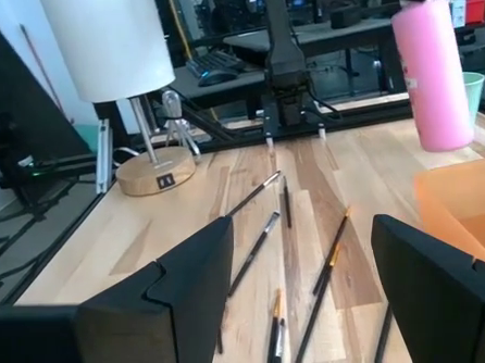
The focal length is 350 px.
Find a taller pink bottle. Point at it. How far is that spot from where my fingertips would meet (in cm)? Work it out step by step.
Where the fingertips would meet: pixel (309, 227), depth: about 10.9 cm
Taller pink bottle: pixel (422, 24), depth: about 30.2 cm
Forward = object depth - fingertip depth = 30.2 - 10.9 = 19.3 cm
Right of the fingertips: about 11.6 cm
Down from the fingertips: about -14.2 cm
Total distance = sqrt(forward^2 + right^2 + down^2) = sqrt(19.3^2 + 11.6^2 + (-14.2)^2) = 26.6 cm
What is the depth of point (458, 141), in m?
0.327
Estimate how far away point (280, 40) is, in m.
0.653
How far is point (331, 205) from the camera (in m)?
0.476
